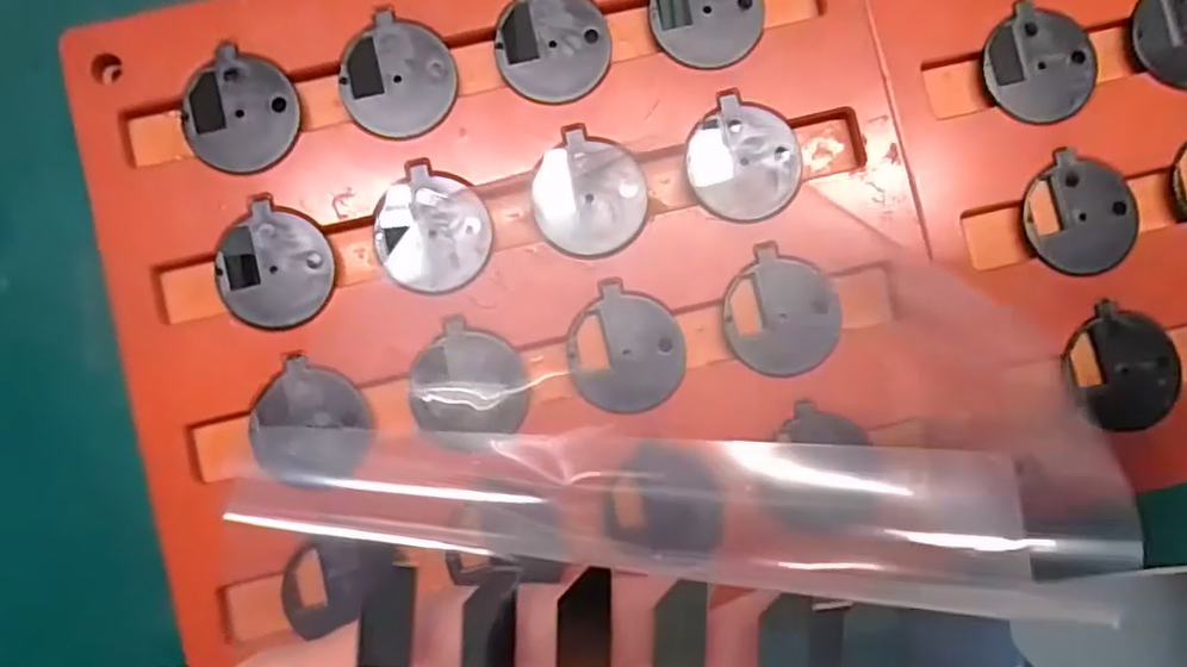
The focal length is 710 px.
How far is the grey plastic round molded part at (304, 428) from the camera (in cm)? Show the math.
Endpoints: (304, 355), (304, 485)
Actual span ≈ 3.2 cm
Span in the image = 485 - 355 = 130 px
Distance = focal length × actual span / span in the image = 710 × 3.2 / 130 = 17.5 cm
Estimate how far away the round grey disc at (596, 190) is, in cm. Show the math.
Endpoints: (579, 124), (580, 257)
Actual span ≈ 3.3 cm
Span in the image = √((580 - 579)² + (257 - 124)²) = 133 px
Distance = focal length × actual span / span in the image = 710 × 3.3 / 133 = 17.6 cm
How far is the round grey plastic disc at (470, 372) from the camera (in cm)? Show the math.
Endpoints: (461, 315), (461, 444)
Actual span ≈ 3.2 cm
Span in the image = 444 - 315 = 129 px
Distance = focal length × actual span / span in the image = 710 × 3.2 / 129 = 17.6 cm
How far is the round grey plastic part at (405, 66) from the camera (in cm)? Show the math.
Endpoints: (389, 9), (389, 139)
Actual span ≈ 3.3 cm
Span in the image = 139 - 9 = 130 px
Distance = focal length × actual span / span in the image = 710 × 3.3 / 130 = 18.0 cm
